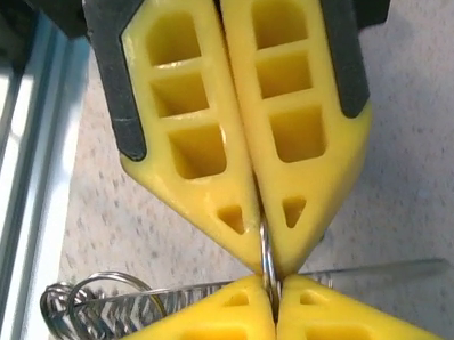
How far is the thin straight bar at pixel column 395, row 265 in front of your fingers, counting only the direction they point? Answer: Looks like 193 millimetres.
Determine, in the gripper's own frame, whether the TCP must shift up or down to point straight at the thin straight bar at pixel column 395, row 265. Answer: The gripper should go down.
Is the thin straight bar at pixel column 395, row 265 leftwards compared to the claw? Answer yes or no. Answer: no
